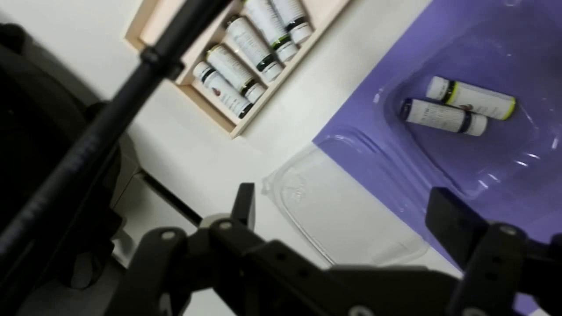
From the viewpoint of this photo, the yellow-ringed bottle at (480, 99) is 30.7cm away.
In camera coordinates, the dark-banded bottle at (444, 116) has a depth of 31.9cm.
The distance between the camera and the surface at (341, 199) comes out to 39.5cm.
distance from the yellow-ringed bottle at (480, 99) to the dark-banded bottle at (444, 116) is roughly 3.5cm
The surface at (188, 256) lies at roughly 10.9cm from the camera.
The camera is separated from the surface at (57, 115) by 38.7cm.
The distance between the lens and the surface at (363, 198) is 38.8cm.
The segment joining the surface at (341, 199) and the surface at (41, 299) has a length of 41.3cm.
